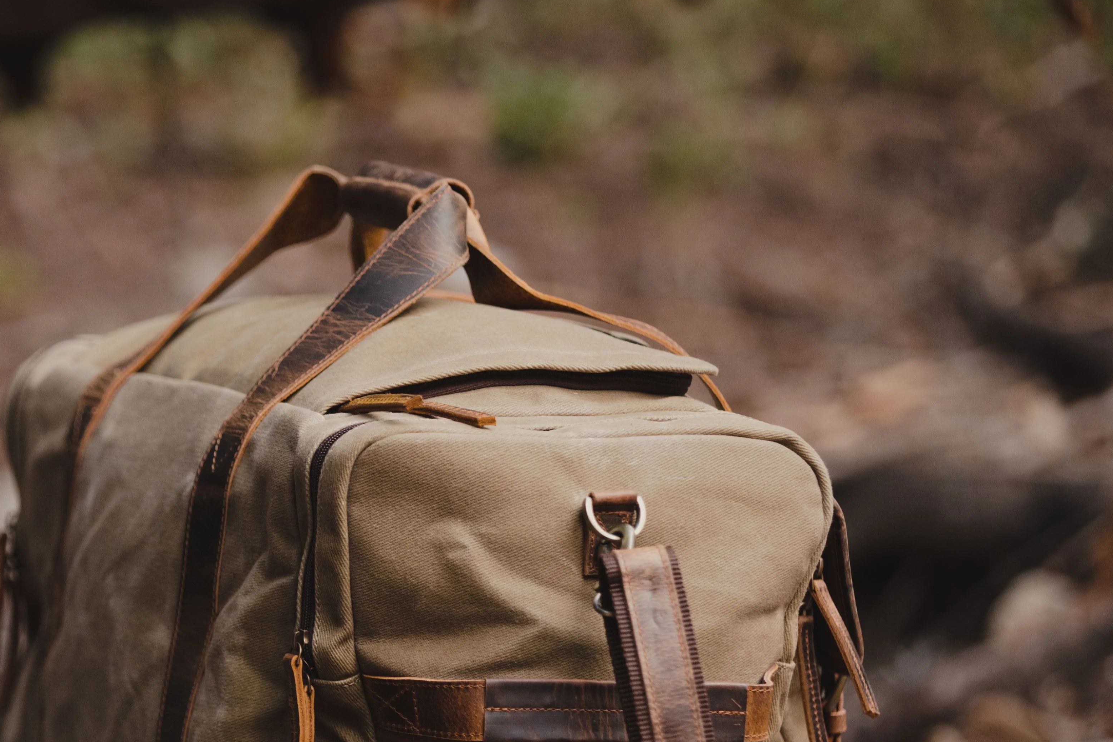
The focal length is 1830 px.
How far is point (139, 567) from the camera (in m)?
0.961
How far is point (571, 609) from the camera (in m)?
0.792
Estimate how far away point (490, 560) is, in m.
0.788
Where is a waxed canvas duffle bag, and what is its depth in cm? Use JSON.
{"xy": [423, 613], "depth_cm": 79.8}
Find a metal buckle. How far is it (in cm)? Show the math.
Pixel: (617, 538)
Edge pixels: (600, 615), (638, 495)
Size in pixels = sqrt((638 - 600)**2 + (615 - 495)**2) = 126 px
Real size ~ 5.3 cm
Distance = focal length * real size / size in pixels = 1830 * 5.3 / 126 = 77.0 cm
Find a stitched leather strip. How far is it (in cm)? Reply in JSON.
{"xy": [218, 470], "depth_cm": 90.1}
